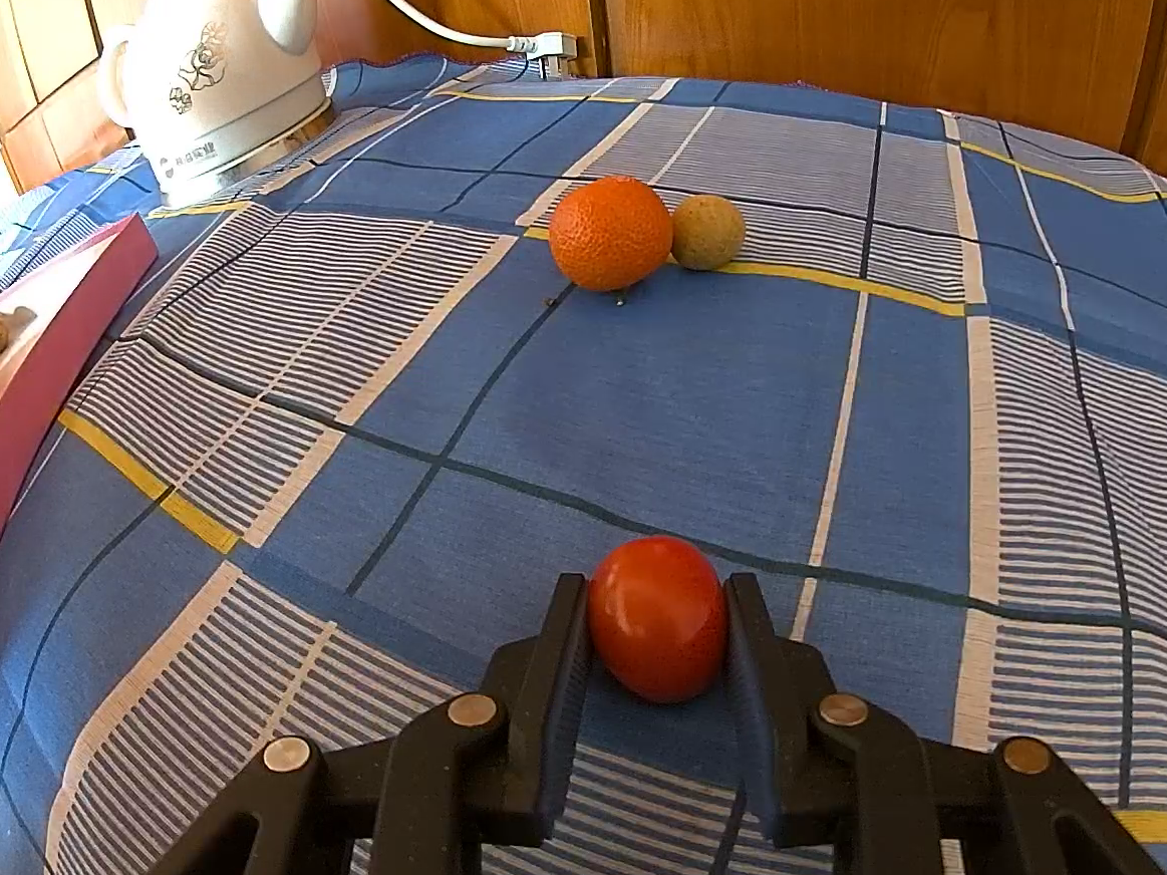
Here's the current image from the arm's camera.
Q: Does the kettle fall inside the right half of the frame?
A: No.
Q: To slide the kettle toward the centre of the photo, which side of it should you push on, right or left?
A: Left.
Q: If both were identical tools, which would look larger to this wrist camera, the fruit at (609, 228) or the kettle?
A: The fruit.
